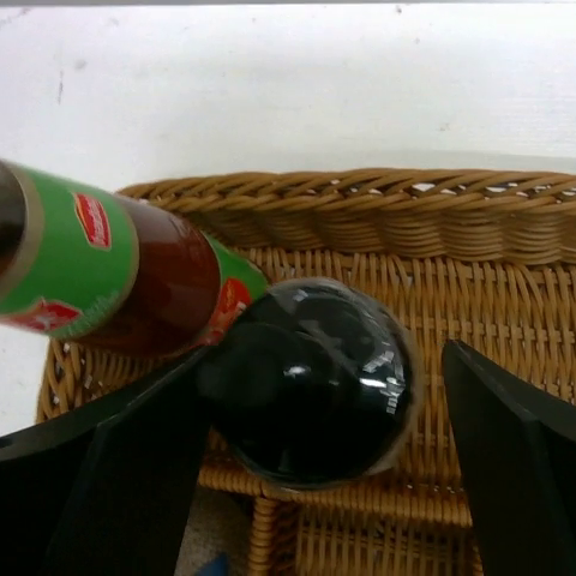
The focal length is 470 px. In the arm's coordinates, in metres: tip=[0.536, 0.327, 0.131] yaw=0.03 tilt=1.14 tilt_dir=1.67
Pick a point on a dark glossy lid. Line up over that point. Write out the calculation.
Dark glossy lid: pixel (307, 378)
Where the gripper would land: (329, 353)
Gap right in the image ~ 0.007 m, ignoring height (the point only appears left of the landing spot because of the viewpoint)
Gap up in the image ~ -0.012 m
Image right, in the arm's axes = (cos(yaw), sin(yaw)) = (cos(0.03), sin(0.03)) = (1.000, 0.030)
Image up, in the arm's axes = (-sin(yaw), cos(yaw)) = (-0.030, 1.000)
Move = gap right * image right + gap up * image up = 0.007 * (1.000, 0.030) + (-0.012) * (-0.030, 1.000) = (0.007, -0.012) m
New position = tip + move = (0.536, 0.327) + (0.007, -0.012) = (0.543, 0.315) m
Distance to move = sqrt(0.007**2 + (-0.012)**2) = 0.014 m
Already lined up (within 0.02 m)? 0.014 < 0.02, so yes
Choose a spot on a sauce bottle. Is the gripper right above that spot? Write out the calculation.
Sauce bottle: pixel (91, 270)
Where the gripper would land: (329, 353)
Gap right in the image ~ -0.046 m
Gap up in the image ~ 0.014 m
Image right, in the arm's axes = (cos(yaw), sin(yaw)) = (cos(0.03), sin(0.03)) = (1.000, 0.030)
Image up, in the arm's axes = (-sin(yaw), cos(yaw)) = (-0.030, 1.000)
Move = gap right * image right + gap up * image up = -0.046 * (1.000, 0.030) + 0.014 * (-0.030, 1.000) = (-0.046, 0.013) m
New position = tip + move = (0.536, 0.327) + (-0.046, 0.013) = (0.490, 0.340) m
Distance to move = sqrt((-0.046)**2 + 0.013**2) = 0.048 m
Lined up (within 0.02 m)? 0.048 >= 0.02, so no
